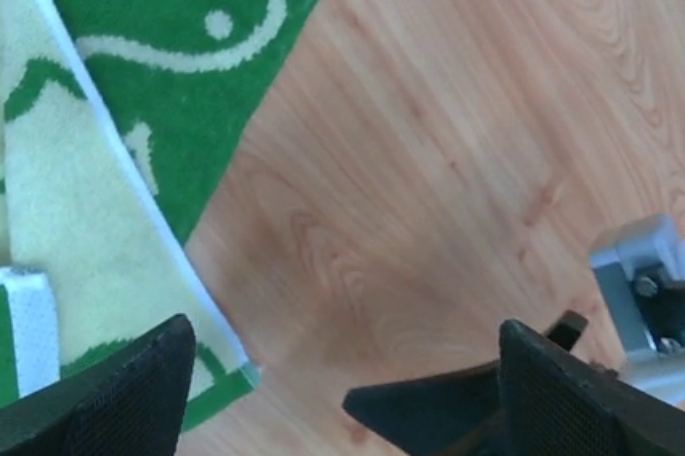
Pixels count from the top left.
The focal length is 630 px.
Q: Please say whether the pale yellow underside at column 66, row 191 lies to the right of the robot's hand.
A: no
Q: how much further forward from the fingertips to the pale yellow underside at column 66, row 191
A: Still 9.8 centimeters.
